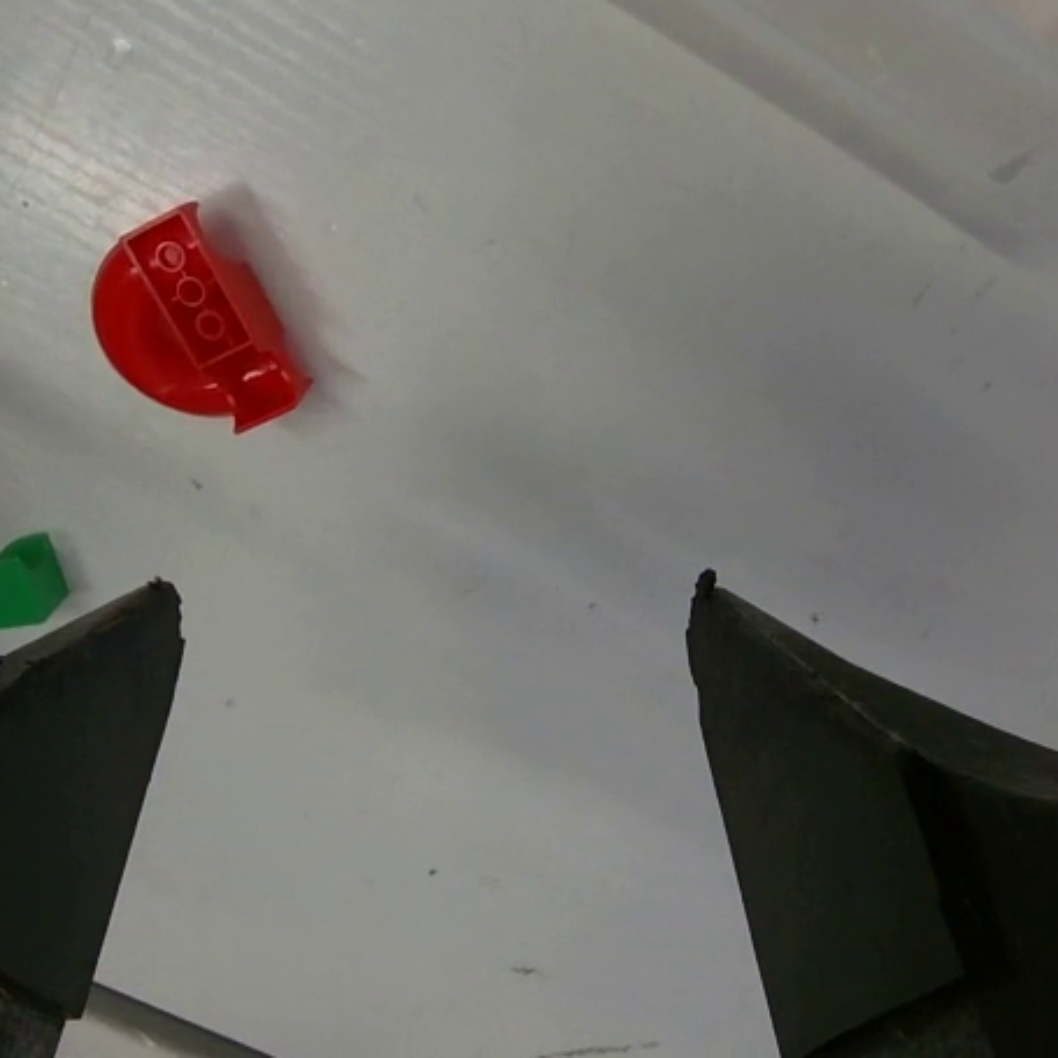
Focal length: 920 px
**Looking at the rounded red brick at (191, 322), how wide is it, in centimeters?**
About 3.9 cm.

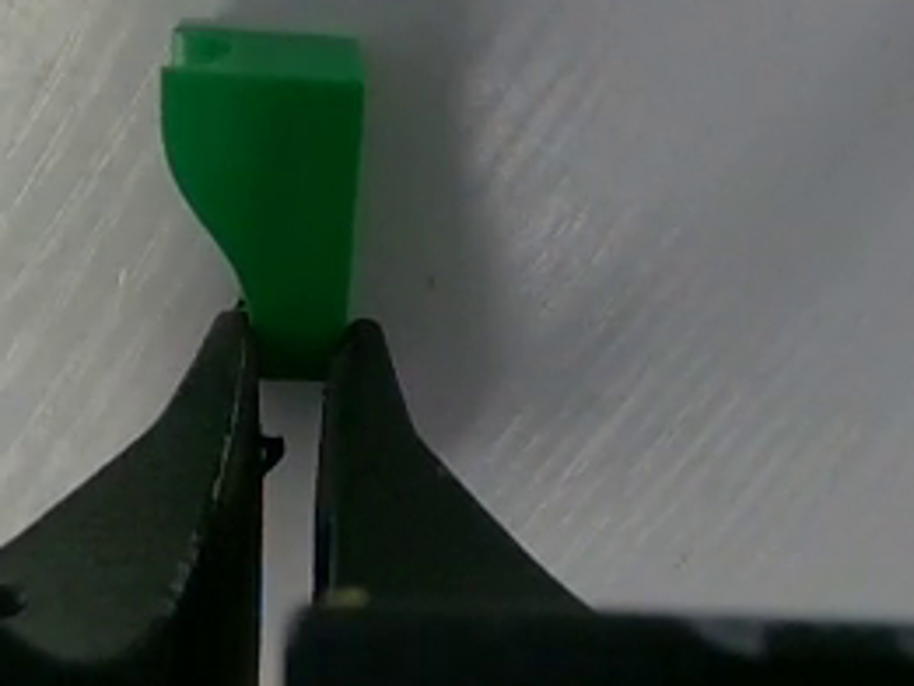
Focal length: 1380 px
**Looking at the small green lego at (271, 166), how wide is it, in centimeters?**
About 1.6 cm.

